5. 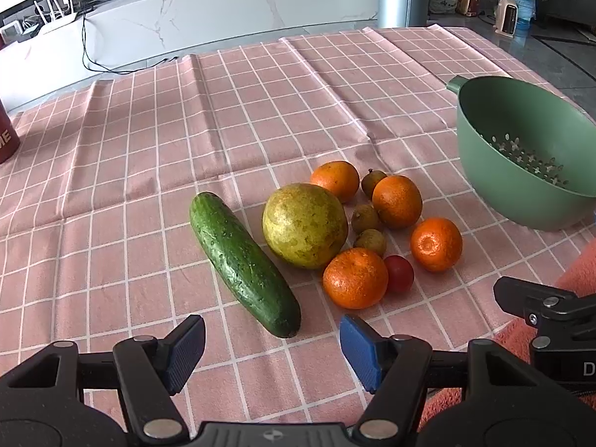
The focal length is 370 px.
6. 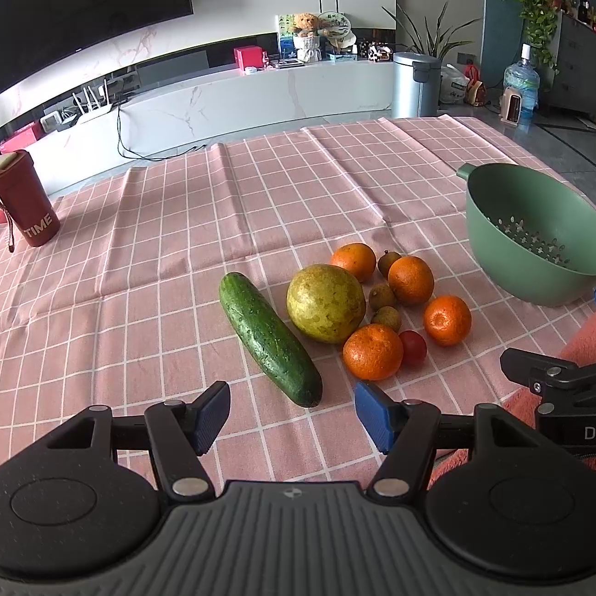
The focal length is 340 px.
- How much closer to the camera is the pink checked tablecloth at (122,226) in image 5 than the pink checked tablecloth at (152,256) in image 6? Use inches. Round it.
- 2in.
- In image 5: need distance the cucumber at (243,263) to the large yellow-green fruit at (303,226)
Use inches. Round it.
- Approximately 2in.
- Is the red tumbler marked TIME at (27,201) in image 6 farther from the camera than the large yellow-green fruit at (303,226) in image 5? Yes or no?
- Yes.
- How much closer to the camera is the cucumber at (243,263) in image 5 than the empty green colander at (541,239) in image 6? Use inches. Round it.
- 4in.
